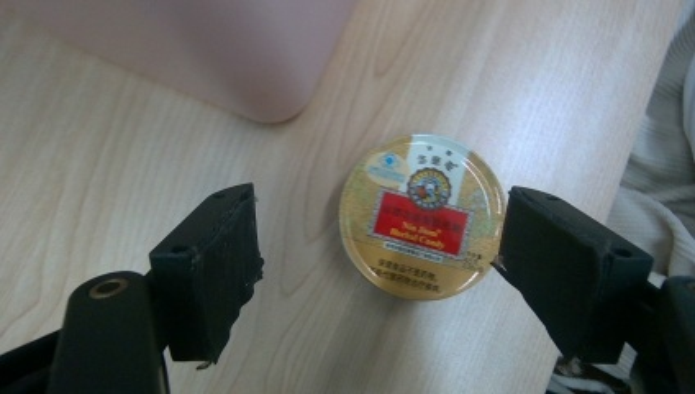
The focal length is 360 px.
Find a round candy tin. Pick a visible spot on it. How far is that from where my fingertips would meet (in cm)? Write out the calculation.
Where the fingertips would meet: at (377, 220), depth ≈ 11.4 cm
Round candy tin: at (423, 197), depth ≈ 14.9 cm
Forward = object depth − fingertip depth = 14.9 − 11.4 = 3.5 cm
Right of the fingertips ≈ 2.2 cm
Down from the fingertips ≈ -0.7 cm
Straight-line distance = √(forward² + right² + down²) = √(3.5² + 2.2² + (-0.7)²) = 4.2 cm
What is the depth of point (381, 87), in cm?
17.9
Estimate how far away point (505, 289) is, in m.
0.165
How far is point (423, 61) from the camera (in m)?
0.179
